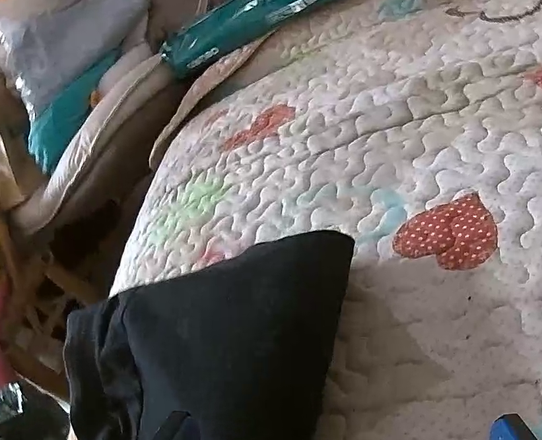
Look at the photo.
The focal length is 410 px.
the quilt at x=482, y=378–the folded pants at x=225, y=411 distance (centimetres) = 11.8
closest between the spot at pixel x=382, y=47 and the folded pants at x=225, y=411 = folded pants at x=225, y=411
which nearer the spot at pixel x=162, y=72 vs the spot at pixel x=307, y=438 = spot at pixel x=307, y=438
